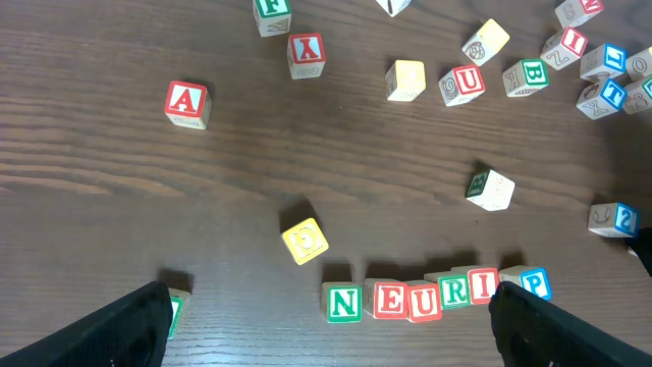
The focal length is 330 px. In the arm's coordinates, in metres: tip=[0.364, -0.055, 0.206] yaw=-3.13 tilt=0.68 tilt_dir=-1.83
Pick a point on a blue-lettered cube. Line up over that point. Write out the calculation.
Blue-lettered cube: at (614, 218)
Where the gripper would land: (276, 265)
Error right in the picture ~ 0.347 m
Error up in the picture ~ 0.047 m
Picture right, in the arm's axes = (cos(yaw), sin(yaw)) = (cos(-3.13), sin(-3.13)) = (-1.000, -0.012)
Picture up, in the arm's axes = (-sin(yaw), cos(yaw)) = (0.012, -1.000)
Move = error right * picture right + error up * picture up = 0.347 * (-1.000, -0.012) + 0.047 * (0.012, -1.000) = (-0.346, -0.051) m
Target = tip + move = (0.364, -0.055) + (-0.346, -0.051) = (0.018, -0.106) m
Length of the move = sqrt((-0.346)**2 + (-0.051)**2) = 0.350 m
Lined up to begin with (within 0.02 m)? 0.350 >= 0.02, so no
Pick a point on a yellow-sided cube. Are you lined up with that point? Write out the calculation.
Yellow-sided cube: at (304, 239)
Where the gripper would land: (276, 265)
Error right in the picture ~ 0.019 m
Error up in the picture ~ 0.023 m
Picture right, in the arm's axes = (cos(yaw), sin(yaw)) = (cos(-3.13), sin(-3.13)) = (-1.000, -0.012)
Picture up, in the arm's axes = (-sin(yaw), cos(yaw)) = (0.012, -1.000)
Move = error right * picture right + error up * picture up = 0.019 * (-1.000, -0.012) + 0.023 * (0.012, -1.000) = (-0.019, -0.023) m
Target = tip + move = (0.364, -0.055) + (-0.019, -0.023) = (0.345, -0.078) m
Length of the move = sqrt((-0.019)**2 + (-0.023)**2) = 0.030 m
Lined up (within 0.02 m)? 0.030 >= 0.02, so no
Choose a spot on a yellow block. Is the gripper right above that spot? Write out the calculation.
Yellow block: at (492, 34)
Where the gripper would land: (276, 265)
Error right in the picture ~ 0.214 m
Error up in the picture ~ 0.239 m
Picture right, in the arm's axes = (cos(yaw), sin(yaw)) = (cos(-3.13), sin(-3.13)) = (-1.000, -0.012)
Picture up, in the arm's axes = (-sin(yaw), cos(yaw)) = (0.012, -1.000)
Move = error right * picture right + error up * picture up = 0.214 * (-1.000, -0.012) + 0.239 * (0.012, -1.000) = (-0.211, -0.242) m
Target = tip + move = (0.364, -0.055) + (-0.211, -0.242) = (0.153, -0.297) m
Length of the move = sqrt((-0.211)**2 + (-0.242)**2) = 0.321 m
Lined up (within 0.02 m)? 0.321 >= 0.02, so no
